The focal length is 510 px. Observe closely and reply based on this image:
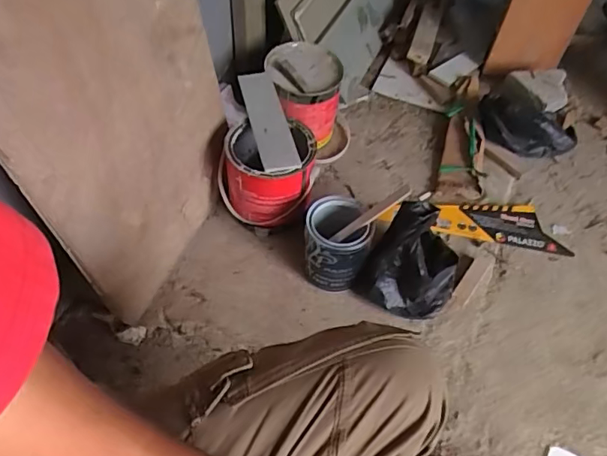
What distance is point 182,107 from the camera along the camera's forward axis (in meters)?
0.776

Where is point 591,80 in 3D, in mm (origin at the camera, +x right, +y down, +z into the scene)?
(748, -384, 1313)

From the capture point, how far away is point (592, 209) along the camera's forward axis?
39.89 inches

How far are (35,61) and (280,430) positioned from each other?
0.422m

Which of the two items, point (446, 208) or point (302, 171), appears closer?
point (302, 171)

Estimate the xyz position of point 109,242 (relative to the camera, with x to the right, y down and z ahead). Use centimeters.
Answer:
(-25.3, 1.8, 67.0)

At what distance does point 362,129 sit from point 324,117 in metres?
0.144

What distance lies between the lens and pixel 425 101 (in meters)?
1.181

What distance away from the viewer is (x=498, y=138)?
107.9 cm

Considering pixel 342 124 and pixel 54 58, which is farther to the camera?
pixel 342 124

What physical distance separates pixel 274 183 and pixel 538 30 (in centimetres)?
69.2

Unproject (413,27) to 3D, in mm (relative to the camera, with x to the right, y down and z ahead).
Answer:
(281, -511, 1298)

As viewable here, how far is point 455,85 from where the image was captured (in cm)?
118.8

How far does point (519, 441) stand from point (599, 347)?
22.2cm

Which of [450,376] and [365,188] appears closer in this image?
[450,376]

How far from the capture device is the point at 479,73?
1.251 m

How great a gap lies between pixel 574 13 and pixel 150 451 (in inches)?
45.79

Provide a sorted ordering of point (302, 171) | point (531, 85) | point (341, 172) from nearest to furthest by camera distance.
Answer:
point (302, 171) < point (341, 172) < point (531, 85)

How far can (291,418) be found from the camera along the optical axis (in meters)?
0.406

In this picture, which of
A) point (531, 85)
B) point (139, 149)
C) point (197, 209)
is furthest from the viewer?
point (531, 85)

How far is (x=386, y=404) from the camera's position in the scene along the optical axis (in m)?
0.402

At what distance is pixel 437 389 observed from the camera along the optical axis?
1.371ft

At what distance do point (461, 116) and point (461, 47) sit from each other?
1.046 ft
